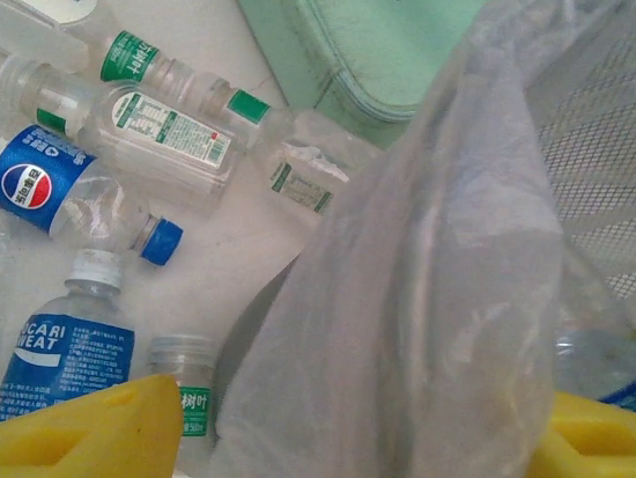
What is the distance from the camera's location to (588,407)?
2.92 inches

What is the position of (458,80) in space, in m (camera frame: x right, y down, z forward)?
(0.029, -0.032, 0.092)

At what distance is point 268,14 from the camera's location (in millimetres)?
384

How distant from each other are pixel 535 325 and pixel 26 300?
31.4cm

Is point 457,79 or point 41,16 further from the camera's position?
point 41,16

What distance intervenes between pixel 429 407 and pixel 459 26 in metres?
0.419

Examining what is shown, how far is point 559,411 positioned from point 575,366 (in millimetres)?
125

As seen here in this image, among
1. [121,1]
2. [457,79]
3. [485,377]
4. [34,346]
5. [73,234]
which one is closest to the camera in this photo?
[485,377]

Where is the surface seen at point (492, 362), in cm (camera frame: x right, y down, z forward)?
(2.5, 1.8, 6.5)

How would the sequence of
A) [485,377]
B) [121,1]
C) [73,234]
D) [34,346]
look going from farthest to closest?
[121,1], [73,234], [34,346], [485,377]

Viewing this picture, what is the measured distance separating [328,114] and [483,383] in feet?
1.046

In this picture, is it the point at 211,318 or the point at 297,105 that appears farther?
the point at 297,105

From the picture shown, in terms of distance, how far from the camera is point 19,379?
23.4cm

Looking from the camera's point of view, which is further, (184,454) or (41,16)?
(41,16)

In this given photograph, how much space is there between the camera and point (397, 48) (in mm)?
363

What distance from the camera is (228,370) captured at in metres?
0.307

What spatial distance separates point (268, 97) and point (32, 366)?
0.279 meters

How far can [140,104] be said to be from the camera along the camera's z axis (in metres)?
0.298

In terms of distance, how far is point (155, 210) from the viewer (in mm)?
339

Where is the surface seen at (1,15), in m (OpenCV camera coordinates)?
(-0.210, -0.148, 0.294)

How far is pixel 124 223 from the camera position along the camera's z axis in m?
0.284

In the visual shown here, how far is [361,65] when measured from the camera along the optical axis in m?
0.344

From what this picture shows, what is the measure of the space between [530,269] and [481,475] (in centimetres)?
3.1
